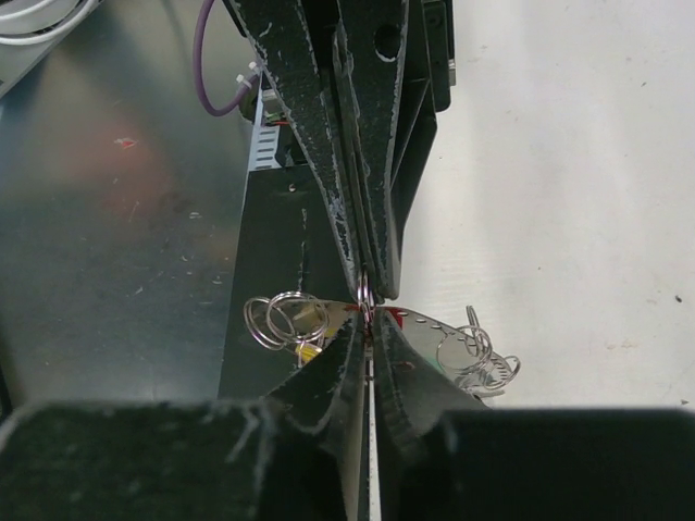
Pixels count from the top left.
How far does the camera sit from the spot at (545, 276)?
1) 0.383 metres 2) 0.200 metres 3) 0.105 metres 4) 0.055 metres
1) 0.383 metres
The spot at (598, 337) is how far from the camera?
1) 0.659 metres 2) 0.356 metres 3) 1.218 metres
2) 0.356 metres
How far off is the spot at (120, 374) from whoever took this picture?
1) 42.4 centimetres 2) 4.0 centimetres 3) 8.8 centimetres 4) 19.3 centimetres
1) 42.4 centimetres
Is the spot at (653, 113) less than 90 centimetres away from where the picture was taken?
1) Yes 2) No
1) Yes
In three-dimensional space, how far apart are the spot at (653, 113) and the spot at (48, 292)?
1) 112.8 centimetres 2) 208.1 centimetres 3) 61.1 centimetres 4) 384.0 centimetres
3) 61.1 centimetres
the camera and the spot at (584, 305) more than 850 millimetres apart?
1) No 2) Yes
1) No
